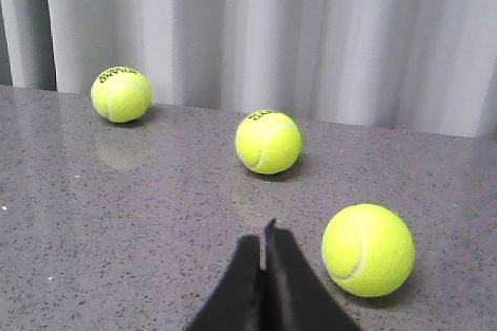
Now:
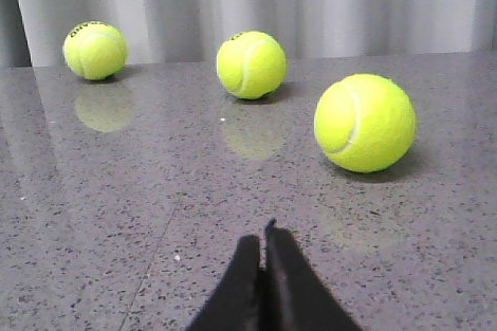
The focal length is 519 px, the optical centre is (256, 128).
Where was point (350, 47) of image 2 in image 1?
[362, 115]
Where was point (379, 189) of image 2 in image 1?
[373, 317]
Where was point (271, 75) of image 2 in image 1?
[286, 158]
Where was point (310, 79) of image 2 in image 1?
[321, 152]
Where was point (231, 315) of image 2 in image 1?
on the gripper
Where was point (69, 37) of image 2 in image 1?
[98, 81]
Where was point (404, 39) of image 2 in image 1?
[414, 112]
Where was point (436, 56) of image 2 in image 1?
[442, 138]
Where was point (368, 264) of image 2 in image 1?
out of view
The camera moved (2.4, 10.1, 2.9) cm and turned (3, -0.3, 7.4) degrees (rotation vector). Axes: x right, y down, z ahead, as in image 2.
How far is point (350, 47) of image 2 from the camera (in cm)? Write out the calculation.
Same point in image 1: (362, 115)
Lens distortion: small
With the camera's turn undone = (362, 115) rotated by (-3, 0.3, -7.4) degrees = (364, 128)
Shift in y = 128 - 47 = 81 px
Pixels from centre = 128 - 128 = 0 px
Depth = (focal length × move down - pixels from centre × move ahead) / shift = (519 × 10.1 - 0 × 2.9) / 81 = (5241.9 - 0) / 81 = 5241.9 / 81 = 64.7 cm
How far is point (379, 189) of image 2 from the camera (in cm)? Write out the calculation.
Same point in image 1: (373, 317)
Lens distortion: small
With the camera's turn undone = (373, 317) rotated by (-3, 0.3, -7.4) degrees = (404, 331)
Shift in y = 331 - 189 = 142 px
Pixels from centre = 331 - 128 = 203 px
Depth = (focal length × move down - pixels from centre × move ahead) / shift = (519 × 10.1 - 203 × 2.9) / 142 = (5241.9 - 588.7) / 142 = 4653.2 / 142 = 32.8 cm
